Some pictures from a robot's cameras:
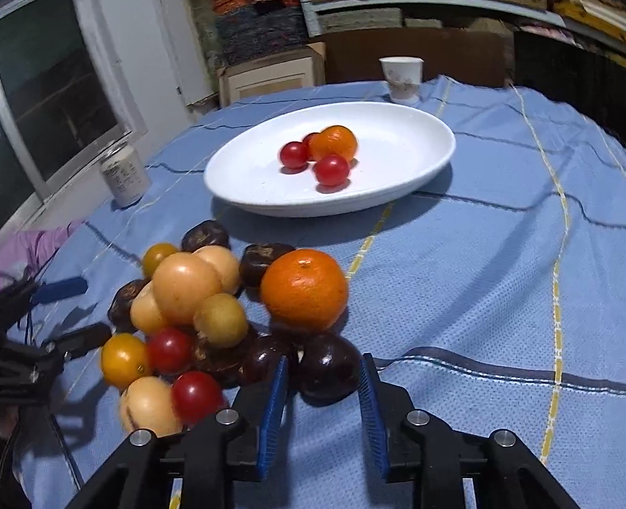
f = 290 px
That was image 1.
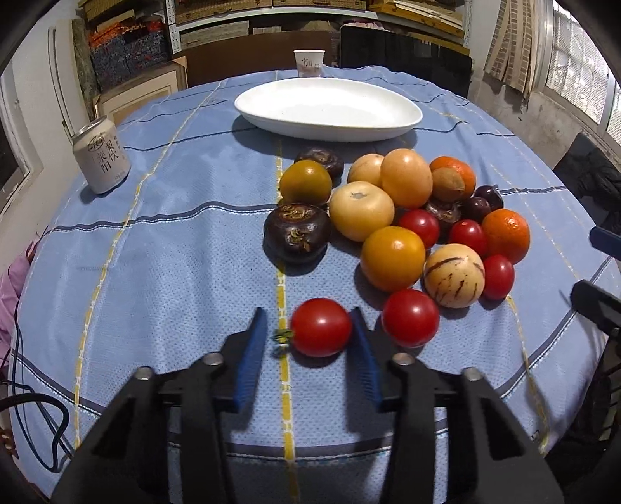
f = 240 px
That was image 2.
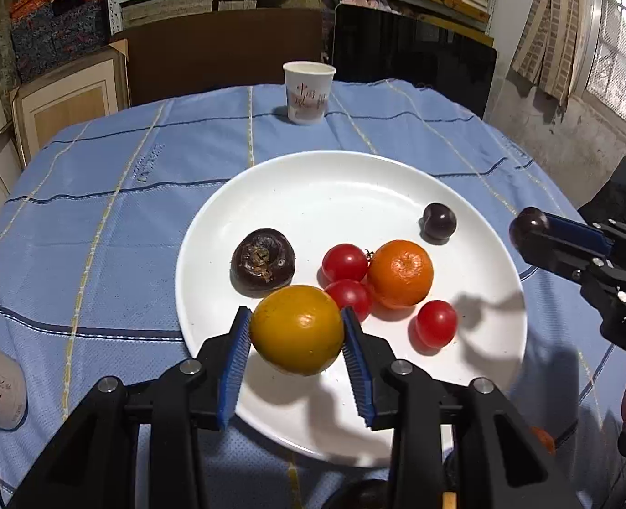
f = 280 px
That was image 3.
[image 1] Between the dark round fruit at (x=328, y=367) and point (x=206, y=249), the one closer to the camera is the dark round fruit at (x=328, y=367).
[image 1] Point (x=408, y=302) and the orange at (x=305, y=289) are 6.6 cm apart.
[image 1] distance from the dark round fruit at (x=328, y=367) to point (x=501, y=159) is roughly 29.6 cm
